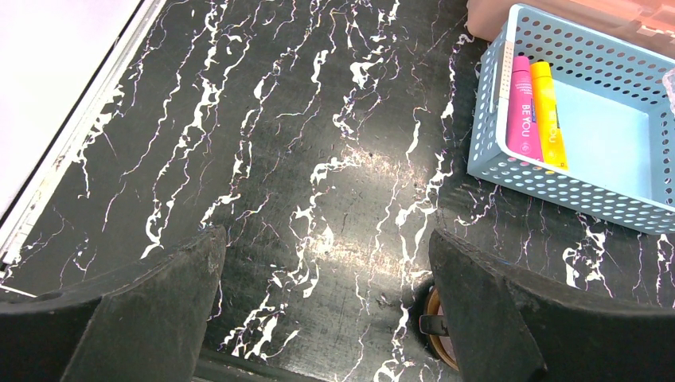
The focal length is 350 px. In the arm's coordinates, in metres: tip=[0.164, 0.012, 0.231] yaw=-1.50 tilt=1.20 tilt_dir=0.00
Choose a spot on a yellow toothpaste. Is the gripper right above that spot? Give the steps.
Yellow toothpaste: at (540, 69)
Going straight down, the gripper lands at: (291, 276)
Gap right in the image ~ 0.315 m
Gap up in the image ~ 0.266 m
Image right, in the arm's axes = (cos(yaw), sin(yaw)) = (cos(-1.50), sin(-1.50)) = (0.071, -0.997)
Image up, in the arm's axes = (-sin(yaw), cos(yaw)) = (0.997, 0.071)
Move = gap right * image right + gap up * image up = 0.315 * (0.071, -0.997) + 0.266 * (0.997, 0.071) = (0.288, -0.295) m
Goal = tip + move = (0.164, 0.012) + (0.288, -0.295) = (0.452, -0.283) m
Length of the move = sqrt(0.288**2 + (-0.295)**2) = 0.412 m
Lined up (within 0.02 m)? 0.412 >= 0.02, so no
